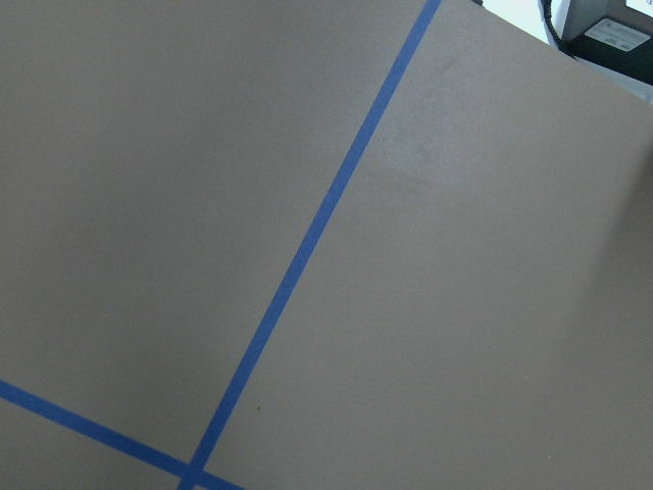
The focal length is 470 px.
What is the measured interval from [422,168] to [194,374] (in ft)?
0.731

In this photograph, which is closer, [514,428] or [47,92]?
[47,92]

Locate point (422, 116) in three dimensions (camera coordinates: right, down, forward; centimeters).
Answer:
(7.3, -9.7, 36.2)

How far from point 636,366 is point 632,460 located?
0.072 metres

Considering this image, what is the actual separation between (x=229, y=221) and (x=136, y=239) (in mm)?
64

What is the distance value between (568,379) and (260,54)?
13.32 inches

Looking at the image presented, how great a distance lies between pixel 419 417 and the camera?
13.54 inches

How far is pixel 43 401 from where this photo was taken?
0.311 metres

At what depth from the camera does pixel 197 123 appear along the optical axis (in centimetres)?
33.9

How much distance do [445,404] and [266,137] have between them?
0.236 m

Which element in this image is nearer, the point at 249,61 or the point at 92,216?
the point at 92,216

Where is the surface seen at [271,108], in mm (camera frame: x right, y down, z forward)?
(-41, -99, 347)

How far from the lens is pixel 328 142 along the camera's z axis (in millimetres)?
350

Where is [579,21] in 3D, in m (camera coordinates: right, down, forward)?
(0.228, -0.201, 0.427)

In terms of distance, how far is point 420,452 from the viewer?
13.47 inches

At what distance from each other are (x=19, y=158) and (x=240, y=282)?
0.171 m

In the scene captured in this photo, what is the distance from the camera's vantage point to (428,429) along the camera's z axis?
344mm

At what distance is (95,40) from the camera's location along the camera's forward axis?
33.4 cm

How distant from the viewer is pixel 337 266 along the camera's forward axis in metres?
0.344

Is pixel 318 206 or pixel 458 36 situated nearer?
pixel 318 206

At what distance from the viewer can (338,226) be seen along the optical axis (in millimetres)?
347
